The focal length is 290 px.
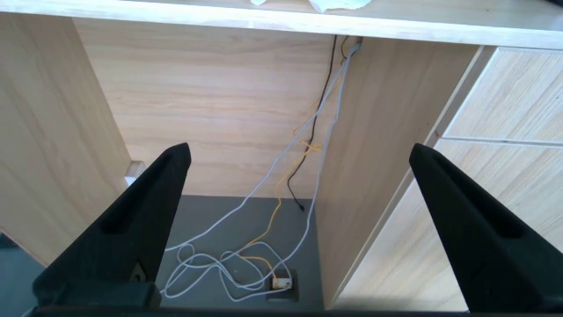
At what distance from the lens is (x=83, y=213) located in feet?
2.74

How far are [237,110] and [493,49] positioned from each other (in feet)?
2.41

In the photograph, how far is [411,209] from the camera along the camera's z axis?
515 mm

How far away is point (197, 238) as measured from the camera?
112.9 centimetres

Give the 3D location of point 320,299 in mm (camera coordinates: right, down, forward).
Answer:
(134, 447, 1021)

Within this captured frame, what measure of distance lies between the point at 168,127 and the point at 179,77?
204 mm

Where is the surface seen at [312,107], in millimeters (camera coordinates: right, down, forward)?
(99, -184, 931)

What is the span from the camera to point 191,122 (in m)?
0.98

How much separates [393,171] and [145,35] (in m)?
0.70

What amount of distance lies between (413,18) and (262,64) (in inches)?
23.39

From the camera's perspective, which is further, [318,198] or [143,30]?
[318,198]

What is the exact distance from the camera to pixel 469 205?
3.74 inches

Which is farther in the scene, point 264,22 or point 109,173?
point 109,173

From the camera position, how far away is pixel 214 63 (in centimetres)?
83.5

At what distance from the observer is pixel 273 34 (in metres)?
0.79

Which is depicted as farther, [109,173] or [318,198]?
[318,198]

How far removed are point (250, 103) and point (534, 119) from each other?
0.70 meters

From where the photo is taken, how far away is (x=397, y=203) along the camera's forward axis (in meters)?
0.51

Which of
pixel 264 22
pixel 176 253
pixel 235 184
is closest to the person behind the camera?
pixel 264 22

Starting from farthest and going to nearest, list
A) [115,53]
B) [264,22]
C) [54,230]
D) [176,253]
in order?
[176,253]
[115,53]
[54,230]
[264,22]

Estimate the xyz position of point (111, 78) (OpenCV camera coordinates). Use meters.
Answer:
(-0.493, -0.259, 0.870)

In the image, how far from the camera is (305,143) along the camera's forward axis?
1027 mm

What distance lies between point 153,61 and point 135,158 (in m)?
0.42
